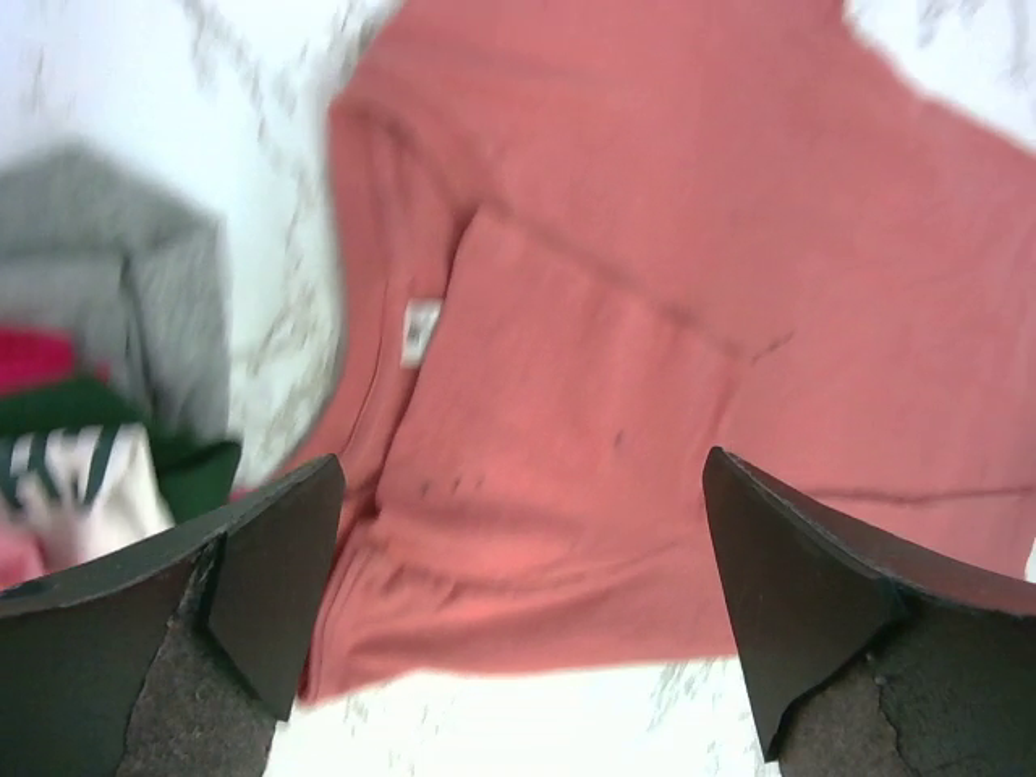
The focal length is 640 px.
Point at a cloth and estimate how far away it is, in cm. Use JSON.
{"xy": [109, 263], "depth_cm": 21.0}
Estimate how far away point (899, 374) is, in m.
0.44
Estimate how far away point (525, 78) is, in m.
0.28
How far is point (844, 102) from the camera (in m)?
0.38
